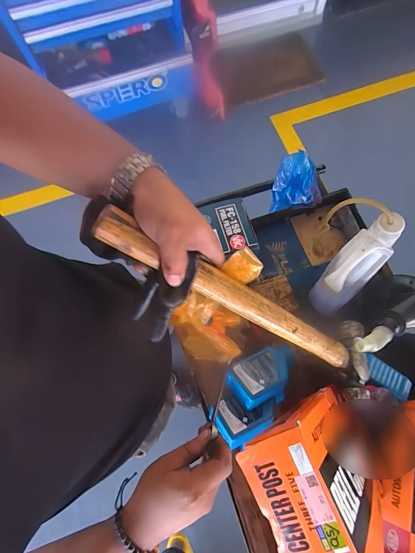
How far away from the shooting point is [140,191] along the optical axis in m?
0.276

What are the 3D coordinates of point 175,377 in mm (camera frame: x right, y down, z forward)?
(-134, 445, 1234)

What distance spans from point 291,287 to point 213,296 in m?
0.343

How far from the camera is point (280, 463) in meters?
0.315

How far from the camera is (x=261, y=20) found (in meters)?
2.001

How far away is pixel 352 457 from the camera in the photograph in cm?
37.5

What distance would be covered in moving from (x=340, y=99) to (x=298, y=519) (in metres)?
2.098

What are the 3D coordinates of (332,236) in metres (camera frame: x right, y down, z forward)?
(0.287, -0.089, 0.643)

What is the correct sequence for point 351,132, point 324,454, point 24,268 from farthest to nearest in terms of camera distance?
point 351,132
point 324,454
point 24,268

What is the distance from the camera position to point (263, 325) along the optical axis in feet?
1.086

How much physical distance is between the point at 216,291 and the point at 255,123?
1.758 metres

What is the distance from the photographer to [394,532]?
41.4 centimetres

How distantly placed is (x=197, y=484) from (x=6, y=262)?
289 millimetres

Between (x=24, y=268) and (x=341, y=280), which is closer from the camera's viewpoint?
(x=24, y=268)

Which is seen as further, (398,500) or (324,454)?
(398,500)

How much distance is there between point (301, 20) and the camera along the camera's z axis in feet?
6.505

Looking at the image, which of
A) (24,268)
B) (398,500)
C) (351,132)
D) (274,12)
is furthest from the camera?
(274,12)

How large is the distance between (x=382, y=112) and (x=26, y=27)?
183.1cm

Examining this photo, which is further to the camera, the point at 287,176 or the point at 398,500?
the point at 287,176

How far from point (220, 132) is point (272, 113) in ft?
1.110

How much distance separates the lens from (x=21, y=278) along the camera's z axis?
295mm

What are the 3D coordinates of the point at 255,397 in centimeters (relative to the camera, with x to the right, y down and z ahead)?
(7.9, 19.7, 44.7)

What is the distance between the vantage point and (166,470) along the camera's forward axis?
1.005 feet
